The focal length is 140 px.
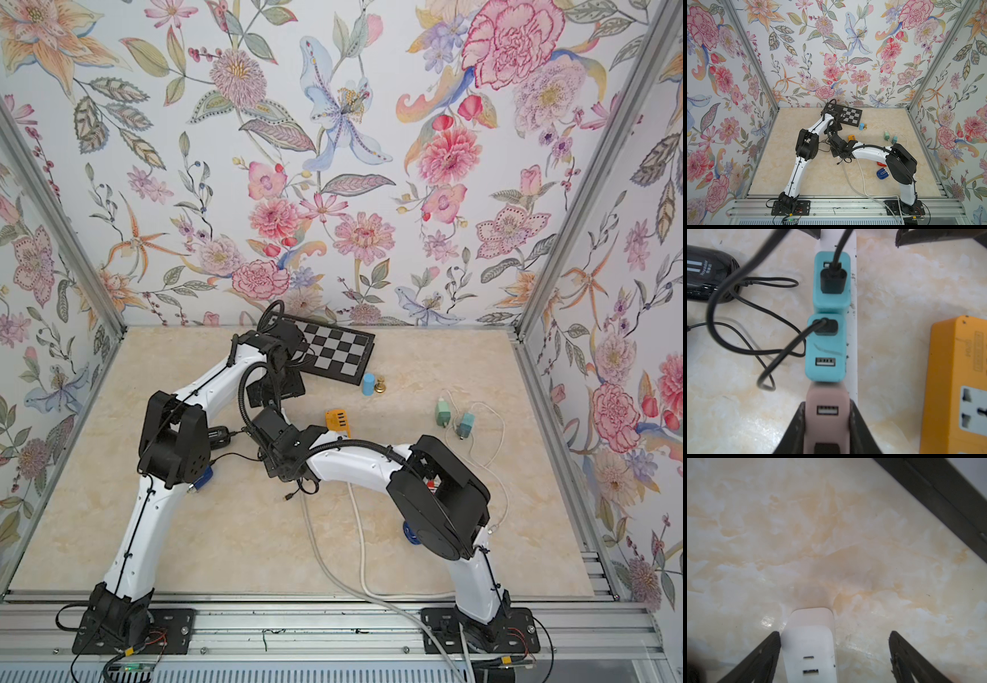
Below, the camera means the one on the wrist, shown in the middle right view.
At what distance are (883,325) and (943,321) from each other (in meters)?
0.06

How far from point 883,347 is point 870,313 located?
0.04 metres

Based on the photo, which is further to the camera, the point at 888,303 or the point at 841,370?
the point at 888,303

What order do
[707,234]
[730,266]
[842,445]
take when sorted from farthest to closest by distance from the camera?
[707,234] → [730,266] → [842,445]

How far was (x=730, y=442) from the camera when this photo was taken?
0.446 ft

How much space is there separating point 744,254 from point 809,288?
93 millimetres

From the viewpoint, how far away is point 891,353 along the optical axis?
0.16 m

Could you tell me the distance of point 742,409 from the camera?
140 millimetres

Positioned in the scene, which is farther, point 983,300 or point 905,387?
point 983,300

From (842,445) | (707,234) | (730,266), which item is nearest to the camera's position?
(842,445)

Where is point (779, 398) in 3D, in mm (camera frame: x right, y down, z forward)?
(-62, 56, 145)

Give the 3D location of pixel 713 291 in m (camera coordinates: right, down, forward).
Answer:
(-0.122, -0.046, 0.124)

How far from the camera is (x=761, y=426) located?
14.0 centimetres

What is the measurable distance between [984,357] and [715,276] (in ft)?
0.86

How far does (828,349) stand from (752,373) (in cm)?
10.9

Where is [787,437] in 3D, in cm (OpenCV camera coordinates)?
(-2.4, 4.3, 6.8)

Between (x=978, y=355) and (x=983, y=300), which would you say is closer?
(x=978, y=355)

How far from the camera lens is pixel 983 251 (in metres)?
0.19

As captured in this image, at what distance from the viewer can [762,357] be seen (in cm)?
14.7

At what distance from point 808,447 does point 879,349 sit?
11.3cm

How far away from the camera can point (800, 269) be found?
16.3 cm

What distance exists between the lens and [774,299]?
0.16 meters

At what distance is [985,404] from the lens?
0.432ft
